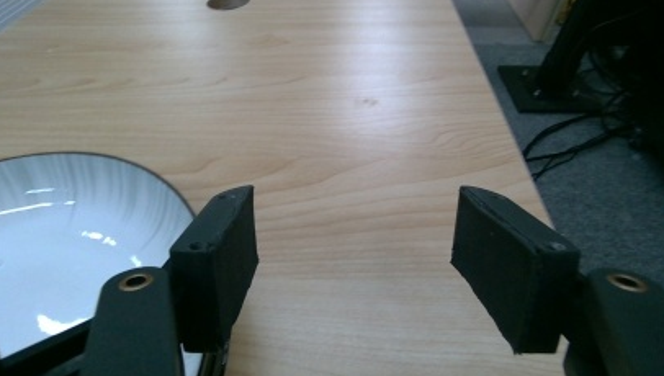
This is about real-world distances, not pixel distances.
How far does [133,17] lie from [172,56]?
0.372 feet

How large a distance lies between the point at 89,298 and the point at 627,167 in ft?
4.577

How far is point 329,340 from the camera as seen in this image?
0.519 feet

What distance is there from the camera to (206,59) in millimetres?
319

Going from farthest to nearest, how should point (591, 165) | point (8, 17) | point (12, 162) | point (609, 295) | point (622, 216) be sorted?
point (591, 165) → point (622, 216) → point (8, 17) → point (12, 162) → point (609, 295)

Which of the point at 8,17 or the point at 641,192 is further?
the point at 641,192

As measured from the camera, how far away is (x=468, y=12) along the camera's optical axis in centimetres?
183.3

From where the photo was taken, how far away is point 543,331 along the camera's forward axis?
0.238 ft

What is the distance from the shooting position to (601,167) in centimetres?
110.6

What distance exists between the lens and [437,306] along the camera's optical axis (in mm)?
168

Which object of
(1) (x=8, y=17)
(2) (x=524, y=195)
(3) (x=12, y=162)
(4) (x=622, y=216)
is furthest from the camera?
(4) (x=622, y=216)

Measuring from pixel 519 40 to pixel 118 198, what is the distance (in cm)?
185.9

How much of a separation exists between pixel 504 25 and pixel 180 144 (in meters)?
1.899

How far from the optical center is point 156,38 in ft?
1.151

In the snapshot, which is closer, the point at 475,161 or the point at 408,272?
the point at 408,272

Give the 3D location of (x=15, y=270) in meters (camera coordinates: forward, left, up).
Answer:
(0.160, 0.146, -0.038)

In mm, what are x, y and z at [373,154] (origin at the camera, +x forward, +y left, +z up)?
(234, -27, 22)

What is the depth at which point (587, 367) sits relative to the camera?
63 millimetres

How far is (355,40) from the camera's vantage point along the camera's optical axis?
1.100 ft

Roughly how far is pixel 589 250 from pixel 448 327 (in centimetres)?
98.3

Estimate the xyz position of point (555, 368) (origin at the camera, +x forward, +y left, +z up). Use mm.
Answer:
(147, -92, -75)

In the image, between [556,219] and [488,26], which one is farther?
[488,26]

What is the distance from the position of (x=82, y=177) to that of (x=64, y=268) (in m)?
0.044
